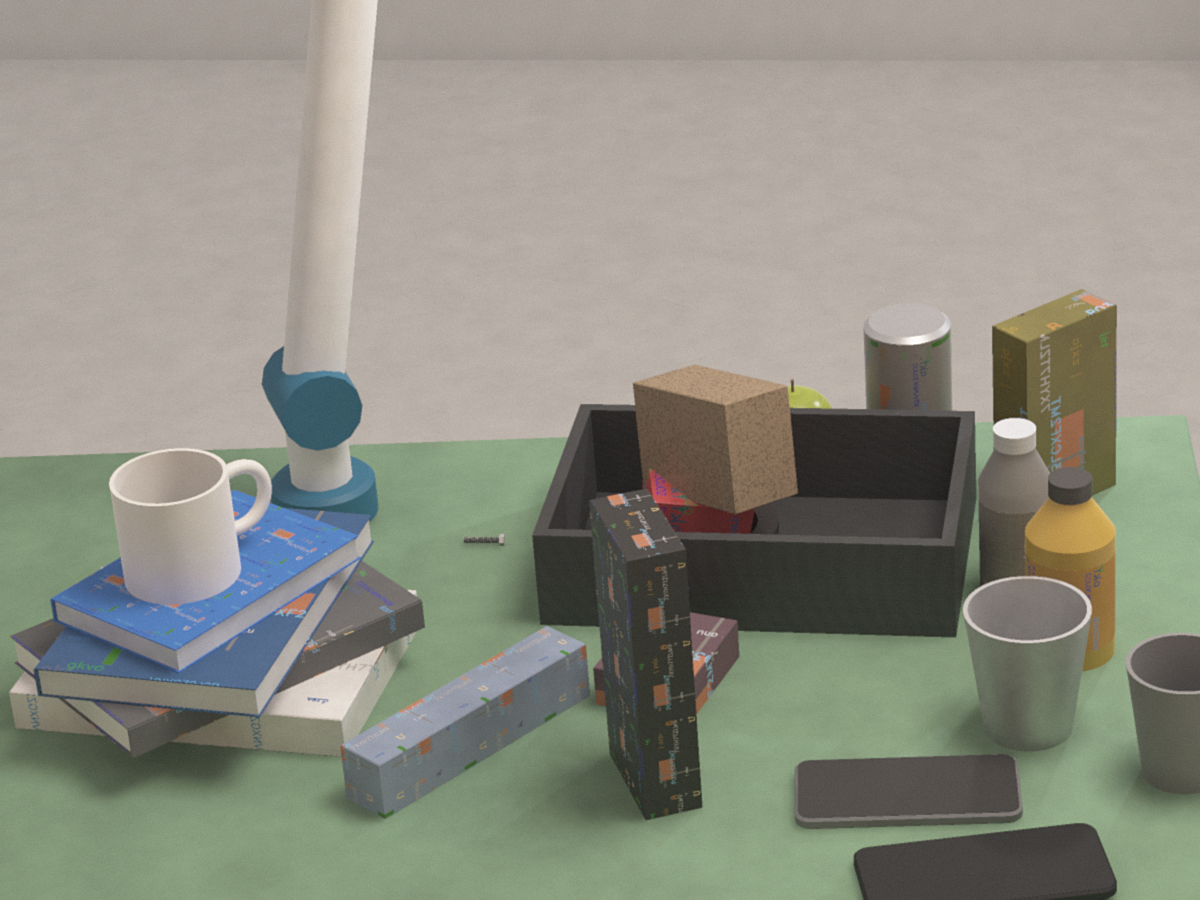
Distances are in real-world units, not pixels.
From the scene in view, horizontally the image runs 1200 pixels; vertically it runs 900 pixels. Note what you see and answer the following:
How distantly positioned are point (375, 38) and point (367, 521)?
3.52m

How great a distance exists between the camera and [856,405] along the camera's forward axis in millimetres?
4637

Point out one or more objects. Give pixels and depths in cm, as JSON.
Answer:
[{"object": "book", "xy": [210, 623], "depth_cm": 229.1}, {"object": "mug", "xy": [181, 523], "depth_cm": 228.8}]

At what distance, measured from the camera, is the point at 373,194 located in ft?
17.64

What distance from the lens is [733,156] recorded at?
5411 mm

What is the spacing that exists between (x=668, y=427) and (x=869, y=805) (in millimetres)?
377

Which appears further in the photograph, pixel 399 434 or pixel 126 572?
pixel 399 434

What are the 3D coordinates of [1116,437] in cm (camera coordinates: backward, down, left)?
(-263.0, -1.0, -40.2)

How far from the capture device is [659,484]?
2469 mm

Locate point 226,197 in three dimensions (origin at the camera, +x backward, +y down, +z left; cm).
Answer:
(-540.6, -40.4, 59.7)

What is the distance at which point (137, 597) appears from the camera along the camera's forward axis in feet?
7.63

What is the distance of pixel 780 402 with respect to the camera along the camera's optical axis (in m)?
2.42

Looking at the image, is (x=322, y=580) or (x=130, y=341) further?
(x=130, y=341)

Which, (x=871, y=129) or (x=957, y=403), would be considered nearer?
(x=957, y=403)

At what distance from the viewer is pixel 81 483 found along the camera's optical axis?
8.795ft

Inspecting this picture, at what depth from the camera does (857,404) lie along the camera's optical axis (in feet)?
15.22

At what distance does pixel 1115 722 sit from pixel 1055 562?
0.379 feet

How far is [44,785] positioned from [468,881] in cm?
32.6
